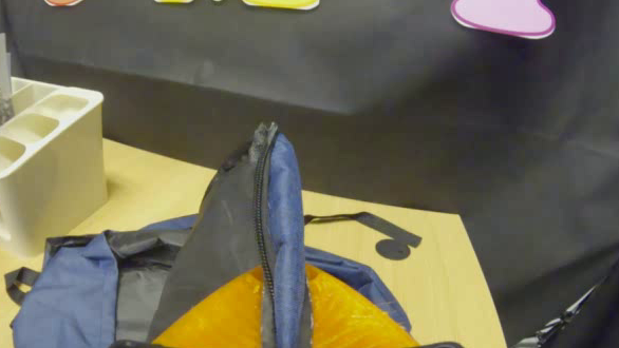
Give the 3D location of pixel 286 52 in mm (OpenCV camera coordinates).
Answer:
(-34, -224, 530)

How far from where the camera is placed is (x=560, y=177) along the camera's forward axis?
1.606 feet

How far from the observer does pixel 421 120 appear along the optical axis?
0.521m

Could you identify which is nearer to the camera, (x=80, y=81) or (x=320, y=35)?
(x=320, y=35)

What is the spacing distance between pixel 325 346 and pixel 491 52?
1.636ft

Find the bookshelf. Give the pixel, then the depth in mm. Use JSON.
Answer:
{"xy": [35, 176], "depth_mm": 303}

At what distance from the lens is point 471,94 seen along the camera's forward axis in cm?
47.6

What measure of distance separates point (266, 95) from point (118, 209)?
0.327m

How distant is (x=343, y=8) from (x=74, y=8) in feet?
2.223

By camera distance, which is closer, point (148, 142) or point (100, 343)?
point (100, 343)

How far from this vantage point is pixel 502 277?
60.4cm

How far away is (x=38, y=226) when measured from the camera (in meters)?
0.320

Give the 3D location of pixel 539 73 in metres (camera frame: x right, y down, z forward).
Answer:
(0.357, -0.161, 0.426)

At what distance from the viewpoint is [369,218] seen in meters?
0.587

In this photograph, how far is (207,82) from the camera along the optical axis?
1.932ft

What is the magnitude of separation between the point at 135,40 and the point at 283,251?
0.677 m

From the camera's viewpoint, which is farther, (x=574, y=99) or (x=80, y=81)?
(x=80, y=81)

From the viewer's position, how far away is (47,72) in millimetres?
702
